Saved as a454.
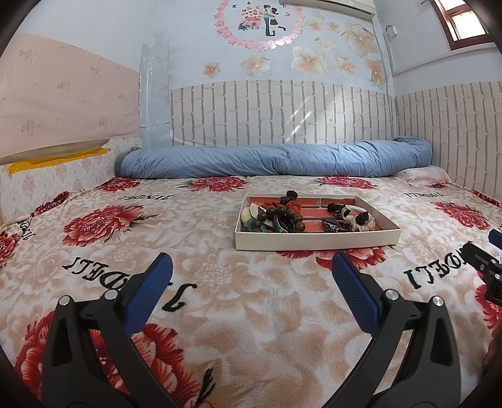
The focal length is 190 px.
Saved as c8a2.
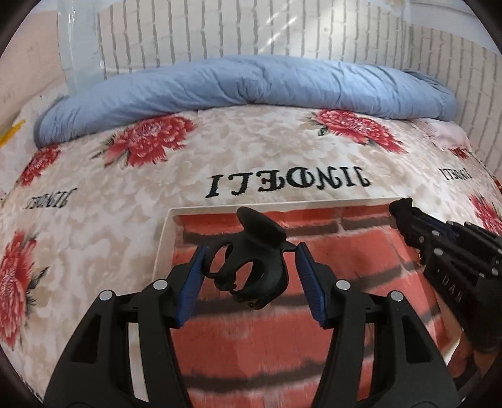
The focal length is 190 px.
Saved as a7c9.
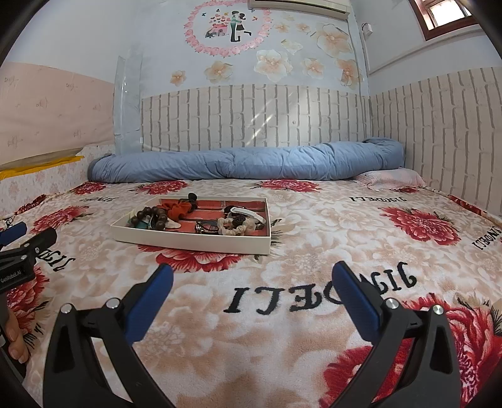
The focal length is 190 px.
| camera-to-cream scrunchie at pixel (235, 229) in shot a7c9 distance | 362 millimeters. |
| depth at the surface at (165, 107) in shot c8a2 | 498 millimeters. |
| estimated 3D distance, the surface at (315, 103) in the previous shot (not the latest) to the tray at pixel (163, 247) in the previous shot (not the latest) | 586 millimeters. |
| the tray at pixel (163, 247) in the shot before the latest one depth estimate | 180 millimeters. |
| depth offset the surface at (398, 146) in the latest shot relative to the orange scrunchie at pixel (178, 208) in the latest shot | 414 millimeters. |
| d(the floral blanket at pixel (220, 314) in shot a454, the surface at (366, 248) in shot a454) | 284 millimeters. |
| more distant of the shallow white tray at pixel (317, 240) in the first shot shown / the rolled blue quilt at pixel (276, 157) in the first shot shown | The rolled blue quilt. |
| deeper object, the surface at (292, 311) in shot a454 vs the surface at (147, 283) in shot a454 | The surface at (292, 311) in shot a454. |
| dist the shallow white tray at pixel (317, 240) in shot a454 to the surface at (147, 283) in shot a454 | 285 millimeters. |
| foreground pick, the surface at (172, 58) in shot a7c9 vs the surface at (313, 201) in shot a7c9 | The surface at (313, 201) in shot a7c9. |
